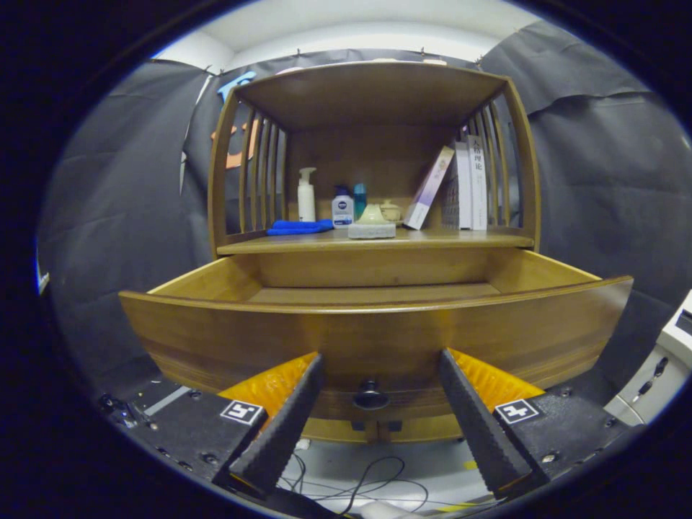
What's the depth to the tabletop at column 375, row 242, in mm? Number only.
323
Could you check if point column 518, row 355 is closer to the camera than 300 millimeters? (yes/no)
Yes.
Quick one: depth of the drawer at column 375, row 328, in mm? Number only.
135
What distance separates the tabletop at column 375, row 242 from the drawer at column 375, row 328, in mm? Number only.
204
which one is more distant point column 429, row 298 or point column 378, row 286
point column 378, row 286
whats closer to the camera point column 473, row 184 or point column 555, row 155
point column 473, row 184
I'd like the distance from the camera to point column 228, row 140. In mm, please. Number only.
355
